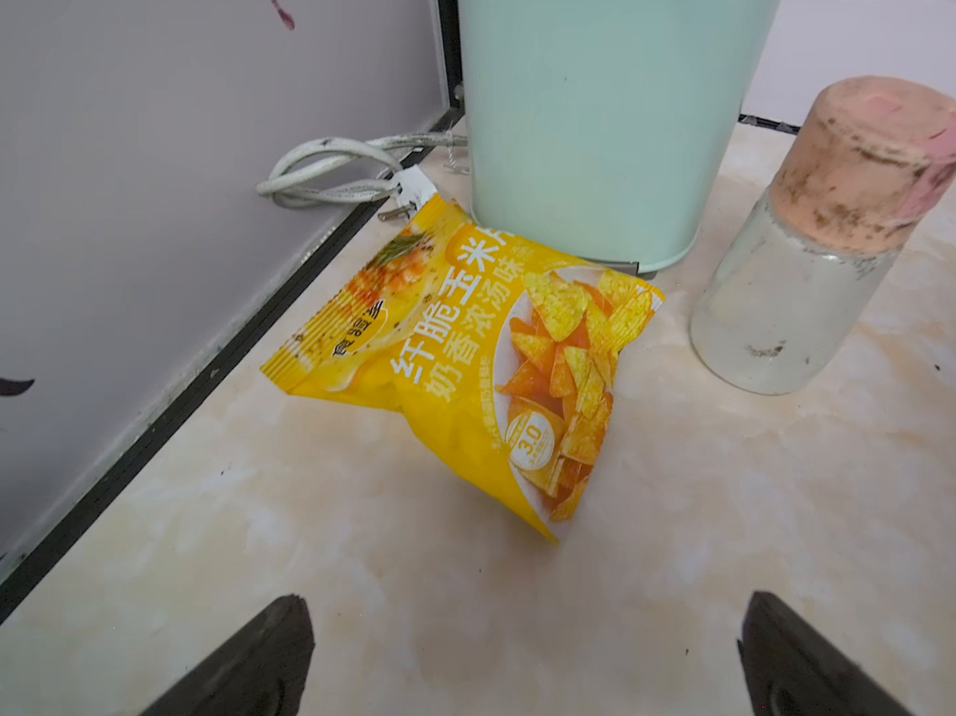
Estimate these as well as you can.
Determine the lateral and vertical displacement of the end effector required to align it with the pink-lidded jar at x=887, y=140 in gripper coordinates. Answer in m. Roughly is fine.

right: 0.11, up: 0.08

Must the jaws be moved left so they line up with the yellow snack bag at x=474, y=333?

yes

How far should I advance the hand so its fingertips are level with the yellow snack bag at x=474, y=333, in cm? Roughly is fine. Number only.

10

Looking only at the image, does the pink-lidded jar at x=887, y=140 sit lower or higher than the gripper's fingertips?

higher

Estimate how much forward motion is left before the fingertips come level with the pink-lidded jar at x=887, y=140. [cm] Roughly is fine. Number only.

8

